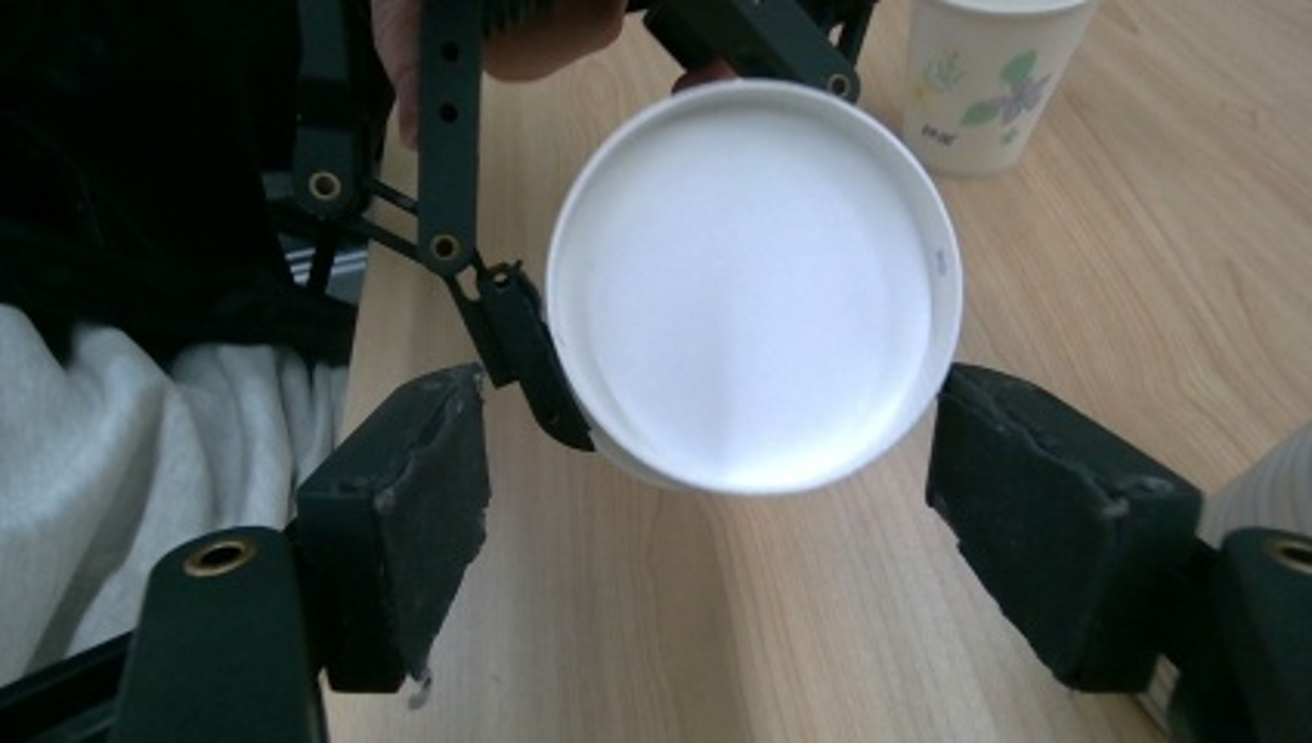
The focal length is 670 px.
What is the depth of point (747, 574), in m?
0.211
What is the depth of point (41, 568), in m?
0.184
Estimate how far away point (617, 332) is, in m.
0.111
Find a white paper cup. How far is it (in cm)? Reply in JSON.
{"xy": [753, 264], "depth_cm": 11.1}
